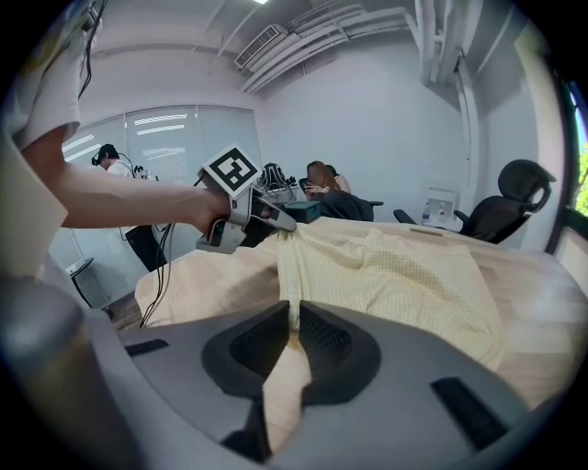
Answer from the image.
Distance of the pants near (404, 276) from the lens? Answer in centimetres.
About 22 cm

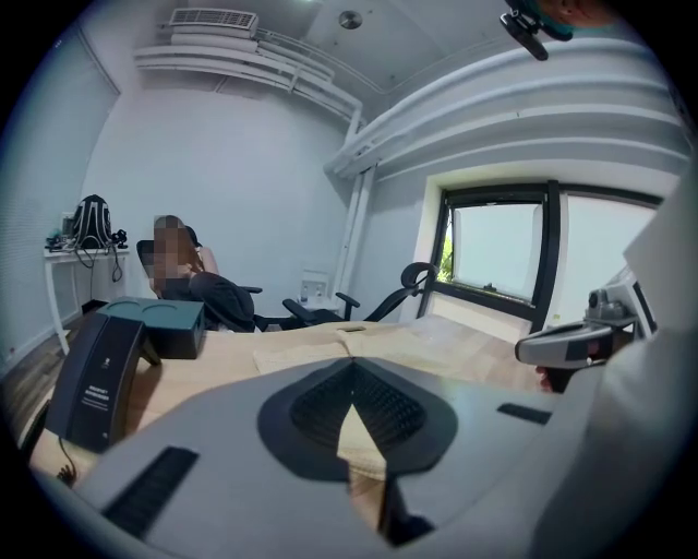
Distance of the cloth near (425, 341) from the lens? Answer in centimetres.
About 54 cm

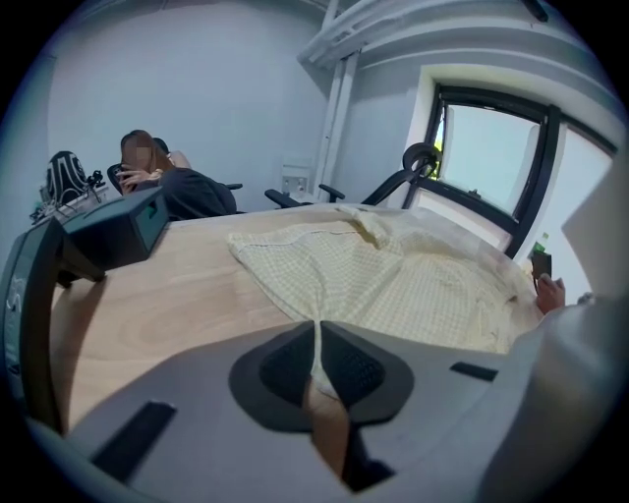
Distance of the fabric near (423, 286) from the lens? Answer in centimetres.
About 17 cm

